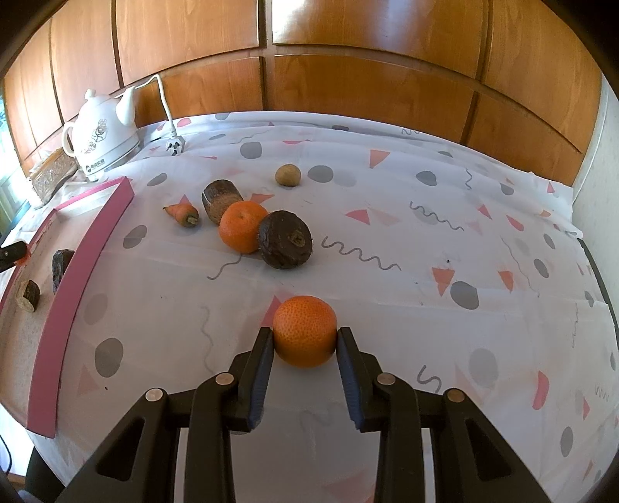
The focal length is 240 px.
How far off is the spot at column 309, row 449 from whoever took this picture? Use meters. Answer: About 0.10 m from the camera.
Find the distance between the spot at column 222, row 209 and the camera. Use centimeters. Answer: The depth is 19 cm.
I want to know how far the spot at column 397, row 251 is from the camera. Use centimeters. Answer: 19 cm.
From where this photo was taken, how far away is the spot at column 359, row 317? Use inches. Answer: I'd say 6 in.
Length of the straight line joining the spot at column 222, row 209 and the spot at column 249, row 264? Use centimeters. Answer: Close to 6 cm.
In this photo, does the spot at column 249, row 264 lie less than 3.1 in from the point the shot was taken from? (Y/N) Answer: N
